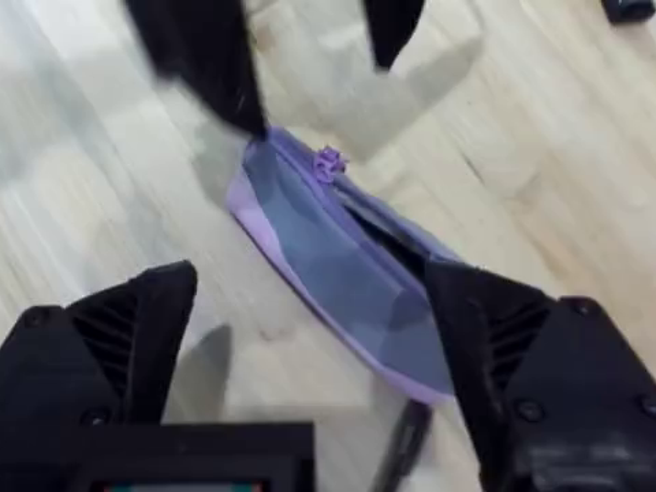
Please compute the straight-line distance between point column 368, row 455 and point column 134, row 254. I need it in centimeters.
21.4 cm or so.

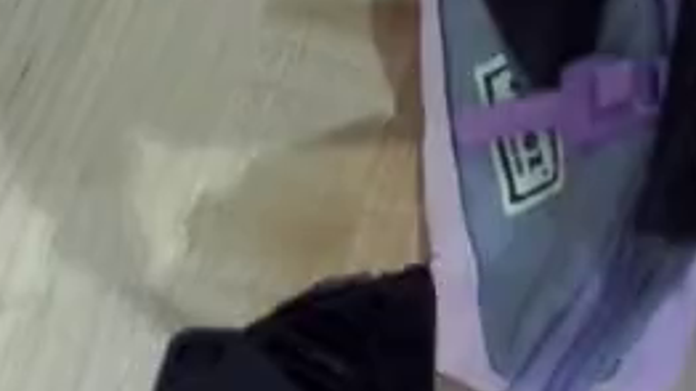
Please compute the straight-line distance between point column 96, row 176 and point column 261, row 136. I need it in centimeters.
4.6 cm or so.

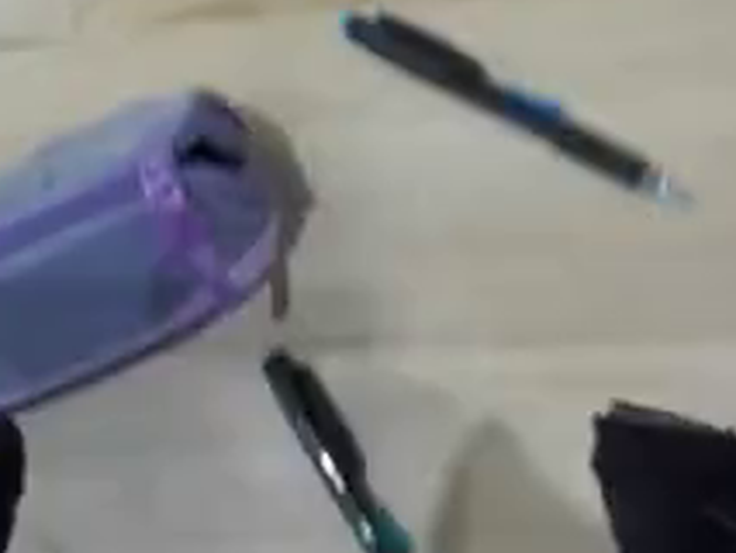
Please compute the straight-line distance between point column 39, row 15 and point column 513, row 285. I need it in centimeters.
22.9 cm or so.

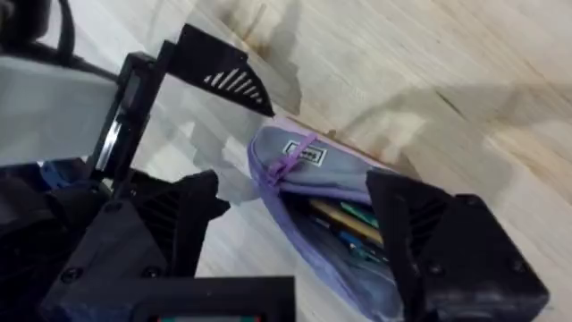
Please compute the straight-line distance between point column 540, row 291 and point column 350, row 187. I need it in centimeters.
16.2 cm or so.

